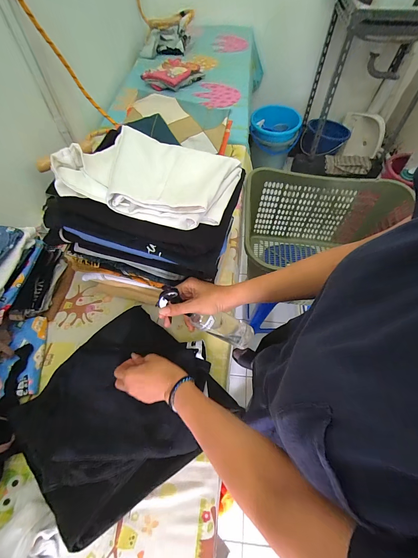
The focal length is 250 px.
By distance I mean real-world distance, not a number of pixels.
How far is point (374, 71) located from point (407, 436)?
2.139 meters

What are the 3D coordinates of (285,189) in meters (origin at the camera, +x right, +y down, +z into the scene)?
(0.282, -0.331, 0.945)

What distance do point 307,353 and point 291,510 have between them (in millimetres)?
141

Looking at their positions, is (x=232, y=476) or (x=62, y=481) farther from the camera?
(x=62, y=481)

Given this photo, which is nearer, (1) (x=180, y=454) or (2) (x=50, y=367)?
(1) (x=180, y=454)

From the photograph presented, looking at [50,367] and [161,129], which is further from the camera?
[161,129]

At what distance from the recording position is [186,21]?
4.217 feet

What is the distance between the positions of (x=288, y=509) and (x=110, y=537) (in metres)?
0.351

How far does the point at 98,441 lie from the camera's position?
1.418 feet

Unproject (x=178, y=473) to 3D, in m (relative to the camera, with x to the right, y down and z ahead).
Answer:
(-0.053, 0.339, 0.445)

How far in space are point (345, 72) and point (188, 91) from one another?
38.98 inches

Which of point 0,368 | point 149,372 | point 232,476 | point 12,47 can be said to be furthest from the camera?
point 12,47

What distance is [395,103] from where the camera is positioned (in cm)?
184.7

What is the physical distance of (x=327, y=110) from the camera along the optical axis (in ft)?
5.333

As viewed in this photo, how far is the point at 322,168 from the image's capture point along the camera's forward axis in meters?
1.782

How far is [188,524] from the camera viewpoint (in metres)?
0.416

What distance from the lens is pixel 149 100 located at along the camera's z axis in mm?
810

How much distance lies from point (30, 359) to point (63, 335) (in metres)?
0.076

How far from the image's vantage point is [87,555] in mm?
399

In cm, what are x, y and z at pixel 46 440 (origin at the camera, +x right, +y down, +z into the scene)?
(-27.0, 26.8, 42.4)

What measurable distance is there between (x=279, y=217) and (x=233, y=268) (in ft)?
1.626

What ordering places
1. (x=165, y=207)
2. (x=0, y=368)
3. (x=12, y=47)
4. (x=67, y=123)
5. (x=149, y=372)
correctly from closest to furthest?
(x=165, y=207) → (x=149, y=372) → (x=0, y=368) → (x=12, y=47) → (x=67, y=123)

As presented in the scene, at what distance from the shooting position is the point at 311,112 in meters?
1.975
